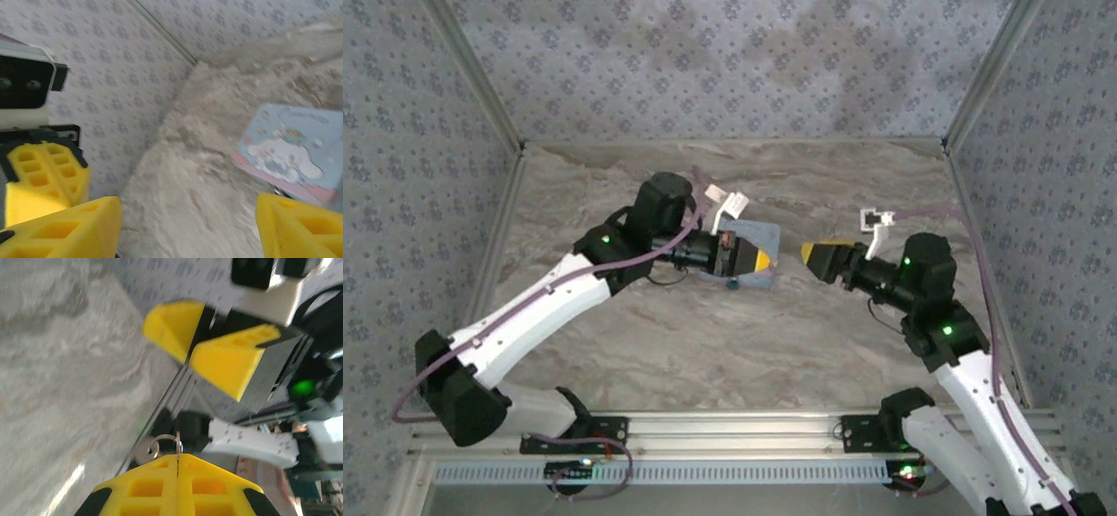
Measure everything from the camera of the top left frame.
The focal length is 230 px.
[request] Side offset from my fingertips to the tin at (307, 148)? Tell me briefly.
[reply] Should be 16.7 cm right.
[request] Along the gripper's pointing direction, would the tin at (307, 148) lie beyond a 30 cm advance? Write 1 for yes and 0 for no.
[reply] 0
